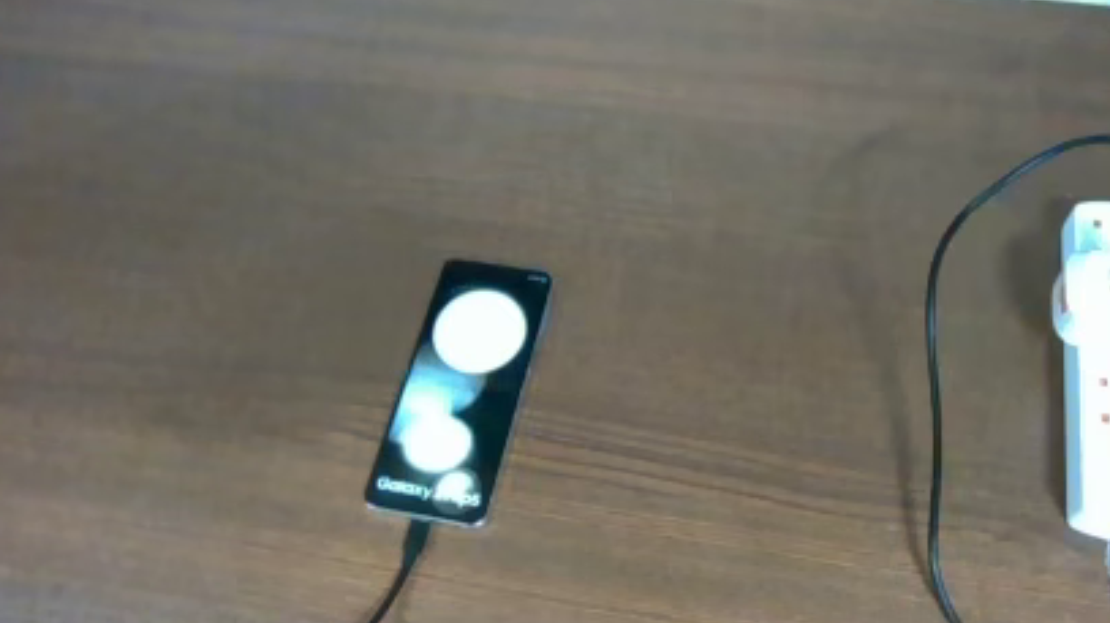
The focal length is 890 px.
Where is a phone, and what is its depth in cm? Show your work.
Pixel: (450, 425)
Endpoints: (407, 375), (519, 407)
Size in pixels = √((519 - 407)² + (407 - 375)²) = 116 px
Actual size ≈ 7.1 cm
Depth = focal length × actual size / size in pixels = 890 × 7.1 / 116 = 54.5 cm
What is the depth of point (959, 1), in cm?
65.4
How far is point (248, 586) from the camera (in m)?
0.476
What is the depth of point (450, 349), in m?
0.528
